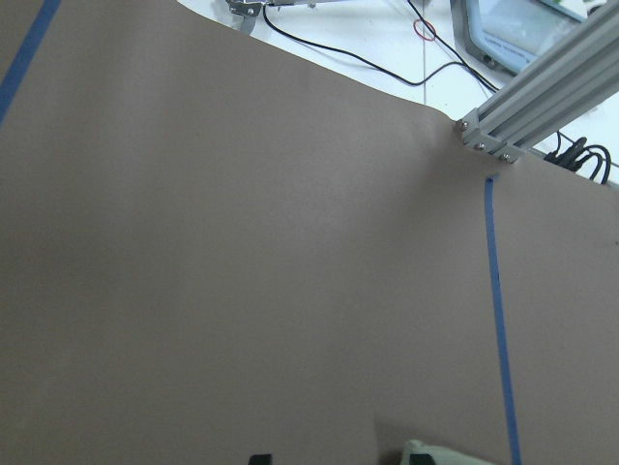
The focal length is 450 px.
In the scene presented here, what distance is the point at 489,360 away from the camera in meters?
0.365

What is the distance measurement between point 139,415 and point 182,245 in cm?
10.5

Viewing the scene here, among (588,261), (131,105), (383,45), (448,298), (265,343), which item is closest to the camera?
(265,343)

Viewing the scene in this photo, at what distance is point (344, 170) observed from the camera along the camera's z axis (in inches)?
14.90

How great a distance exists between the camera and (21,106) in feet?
0.946

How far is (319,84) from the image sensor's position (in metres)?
0.403

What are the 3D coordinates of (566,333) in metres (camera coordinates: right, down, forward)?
(0.236, 0.091, 0.413)

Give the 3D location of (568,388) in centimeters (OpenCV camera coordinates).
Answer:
(22.4, 13.3, 38.8)

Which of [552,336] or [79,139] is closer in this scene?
[79,139]

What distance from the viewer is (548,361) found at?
39.1 cm

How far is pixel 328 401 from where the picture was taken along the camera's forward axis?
29.8 centimetres

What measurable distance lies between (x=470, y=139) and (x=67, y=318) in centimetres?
37.7

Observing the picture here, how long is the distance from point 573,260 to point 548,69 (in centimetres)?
19.9

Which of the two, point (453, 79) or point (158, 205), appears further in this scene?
point (453, 79)

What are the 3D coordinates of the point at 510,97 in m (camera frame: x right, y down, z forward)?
(0.180, -0.124, 0.405)

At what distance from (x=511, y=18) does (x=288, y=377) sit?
2.434 feet

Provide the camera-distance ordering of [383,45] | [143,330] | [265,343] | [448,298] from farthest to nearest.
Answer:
[383,45] > [448,298] > [265,343] > [143,330]

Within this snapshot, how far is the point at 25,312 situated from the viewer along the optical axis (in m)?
0.248

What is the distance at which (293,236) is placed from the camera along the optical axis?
33.4 centimetres

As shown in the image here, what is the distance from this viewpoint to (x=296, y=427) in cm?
28.4

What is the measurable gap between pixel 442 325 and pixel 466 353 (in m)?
0.029

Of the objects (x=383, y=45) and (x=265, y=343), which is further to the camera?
(x=383, y=45)

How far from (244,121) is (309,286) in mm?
140
